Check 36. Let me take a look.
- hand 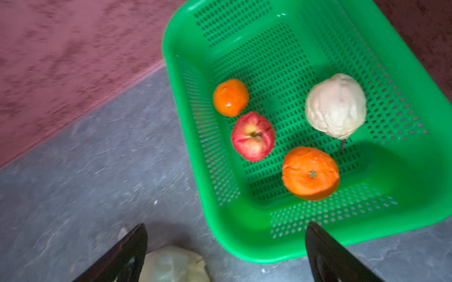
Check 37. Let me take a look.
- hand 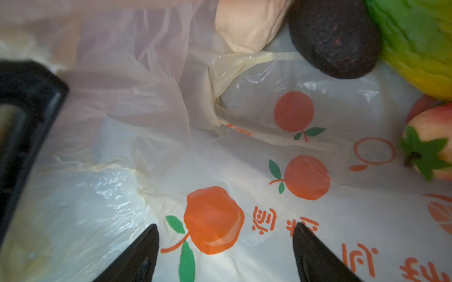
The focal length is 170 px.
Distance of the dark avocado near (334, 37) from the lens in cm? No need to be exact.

14 cm

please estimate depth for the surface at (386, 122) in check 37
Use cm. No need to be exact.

17 cm

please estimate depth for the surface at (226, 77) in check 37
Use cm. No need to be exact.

21 cm

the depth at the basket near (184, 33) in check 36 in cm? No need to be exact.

30 cm

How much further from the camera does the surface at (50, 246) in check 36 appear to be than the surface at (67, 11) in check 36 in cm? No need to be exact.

16 cm

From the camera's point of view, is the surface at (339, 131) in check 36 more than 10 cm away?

yes

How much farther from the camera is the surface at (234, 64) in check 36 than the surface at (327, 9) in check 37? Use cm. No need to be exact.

20 cm

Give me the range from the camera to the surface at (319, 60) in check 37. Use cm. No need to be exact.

15 cm

